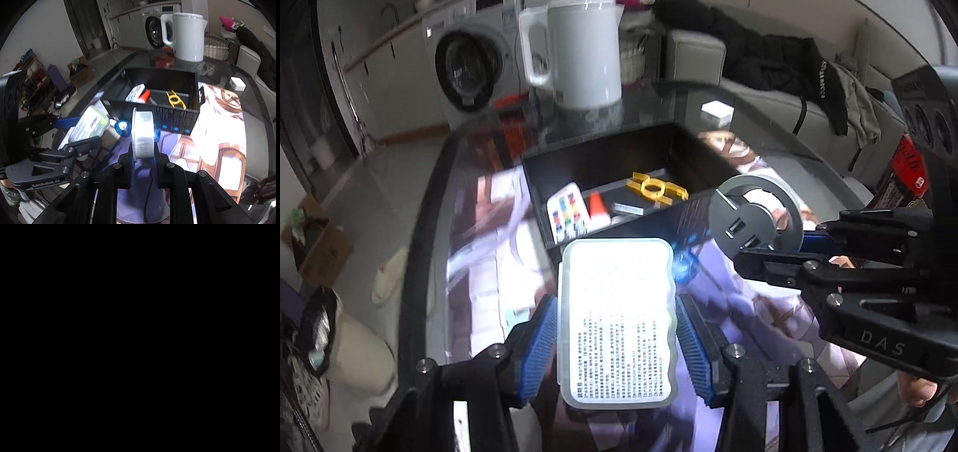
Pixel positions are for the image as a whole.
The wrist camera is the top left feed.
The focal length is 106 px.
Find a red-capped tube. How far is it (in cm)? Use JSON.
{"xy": [144, 96], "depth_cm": 24.4}
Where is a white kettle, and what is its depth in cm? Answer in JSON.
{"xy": [186, 36], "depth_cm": 29.1}
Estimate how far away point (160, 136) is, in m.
0.20
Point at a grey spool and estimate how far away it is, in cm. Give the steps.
Pixel: (143, 134)
Edge pixels: (132, 135), (154, 134)
Size in the image = sqrt((154 - 132)^2 + (135 - 134)^2) = 22 px
True size: about 2.0 cm
Depth = focal length * true size / size in the image = 106 * 2.0 / 22 = 9.6 cm
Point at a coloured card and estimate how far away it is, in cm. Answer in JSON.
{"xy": [135, 93], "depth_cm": 25.1}
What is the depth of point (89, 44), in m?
2.32
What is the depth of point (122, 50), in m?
1.90
